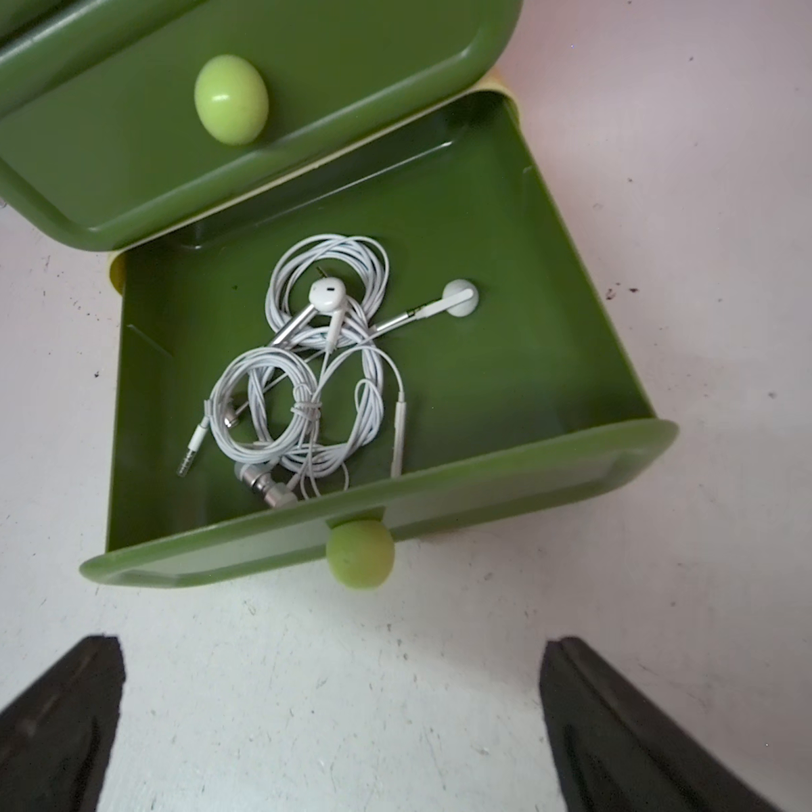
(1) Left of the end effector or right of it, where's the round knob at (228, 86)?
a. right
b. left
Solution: b.
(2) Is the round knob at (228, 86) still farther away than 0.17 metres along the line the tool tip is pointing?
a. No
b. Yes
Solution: a.
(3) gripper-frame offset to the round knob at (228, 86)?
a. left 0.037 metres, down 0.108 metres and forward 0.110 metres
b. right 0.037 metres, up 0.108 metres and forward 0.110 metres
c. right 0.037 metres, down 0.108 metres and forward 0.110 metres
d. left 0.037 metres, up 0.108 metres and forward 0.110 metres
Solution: d.
